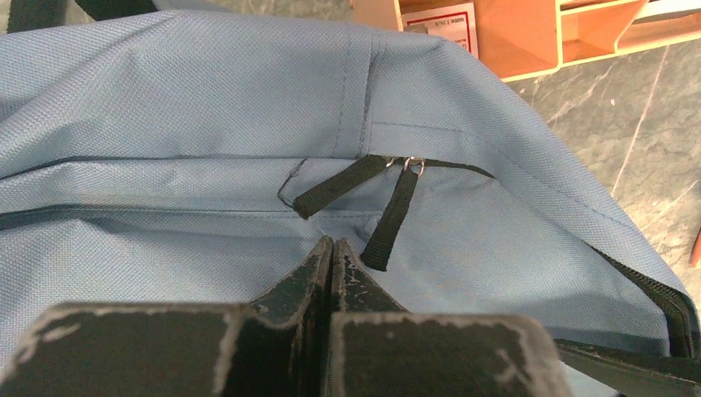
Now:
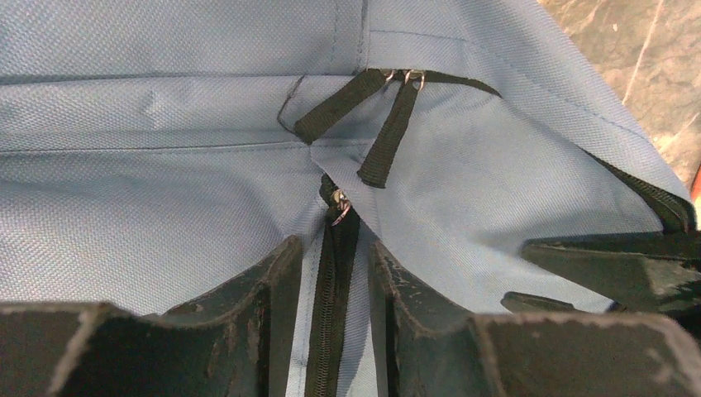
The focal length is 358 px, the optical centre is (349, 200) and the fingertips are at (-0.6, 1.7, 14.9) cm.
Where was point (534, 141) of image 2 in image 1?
[531, 224]
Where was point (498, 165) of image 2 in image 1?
[498, 244]
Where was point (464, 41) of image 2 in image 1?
[462, 132]
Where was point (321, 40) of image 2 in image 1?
[326, 131]
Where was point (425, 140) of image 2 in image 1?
[427, 216]
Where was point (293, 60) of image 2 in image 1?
[300, 146]
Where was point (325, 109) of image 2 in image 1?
[324, 188]
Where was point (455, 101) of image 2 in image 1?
[455, 182]
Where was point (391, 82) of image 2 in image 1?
[392, 166]
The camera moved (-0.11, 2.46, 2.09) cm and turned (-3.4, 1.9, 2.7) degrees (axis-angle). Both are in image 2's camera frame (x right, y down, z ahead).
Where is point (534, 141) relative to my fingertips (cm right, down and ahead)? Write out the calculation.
Match in image 1: (531, 224)
Lens distortion: small
Without the rotation = (531, 224) rotated by (3.4, -1.9, -2.7) degrees = (516, 194)
Parallax in y = 194 - 141 = 53 px
Pixels from centre = 194 - 200 = -6 px
Depth = (focal length * move down - pixels from centre * move ahead) / parallax = (358 * 2.46 - (-6) * 2.09) / 53 = (880.68 - (-12.54)) / 53 = 893.22 / 53 = 16.9 cm
Right of the camera = (x - centre x) * depth / focal length = (534 - 349) * 16.9 / 358 = 8.7 cm
Down from the camera = (y - centre y) * depth / focal length = (141 - 200) * 16.9 / 358 = -2.8 cm
Offset = (right, down, depth) - fingertips = (8.7, -2.8, 16.9) - (-0.6, 1.7, 14.9) = (9.3, -4.5, 2.0) cm
Between the fingers? no
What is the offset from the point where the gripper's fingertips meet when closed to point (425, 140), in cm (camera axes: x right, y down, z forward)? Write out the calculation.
Match in image 1: (427, 216)
Lens distortion: small
Without the rotation = (427, 216) rotated by (3.4, -1.9, -2.7) degrees = (415, 191)
Parallax in y = 191 - 140 = 51 px
Pixels from centre = 191 - 200 = -9 px
Depth = (focal length * move down - pixels from centre * move ahead) / parallax = (358 * 2.46 - (-9) * 2.09) / 51 = (880.68 - (-18.81)) / 51 = 899.49 / 51 = 17.6 cm
Right of the camera = (x - centre x) * depth / focal length = (425 - 349) * 17.6 / 358 = 3.7 cm
Down from the camera = (y - centre y) * depth / focal length = (140 - 200) * 17.6 / 358 = -2.9 cm
Offset = (right, down, depth) - fingertips = (3.7, -2.9, 17.6) - (-0.6, 1.7, 14.9) = (4.3, -4.6, 2.7) cm
Between the fingers? no
